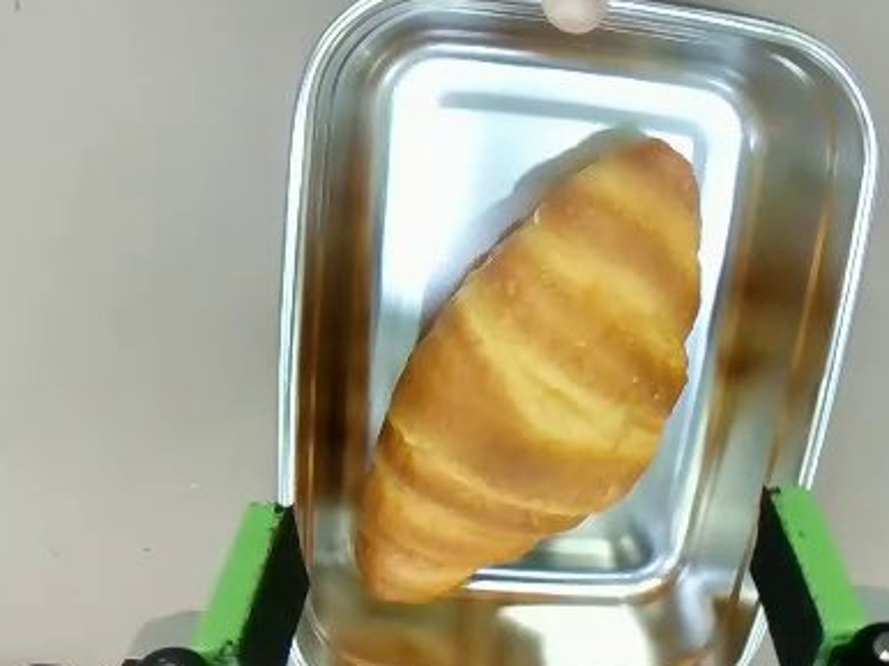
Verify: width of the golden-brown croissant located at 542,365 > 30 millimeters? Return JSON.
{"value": true}
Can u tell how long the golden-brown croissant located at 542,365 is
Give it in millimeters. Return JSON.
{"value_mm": 143}
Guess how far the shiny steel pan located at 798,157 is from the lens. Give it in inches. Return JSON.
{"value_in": 7.9}
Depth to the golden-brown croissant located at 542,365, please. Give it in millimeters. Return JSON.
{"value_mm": 193}
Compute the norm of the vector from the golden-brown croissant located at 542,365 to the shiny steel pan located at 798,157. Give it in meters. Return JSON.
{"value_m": 0.084}
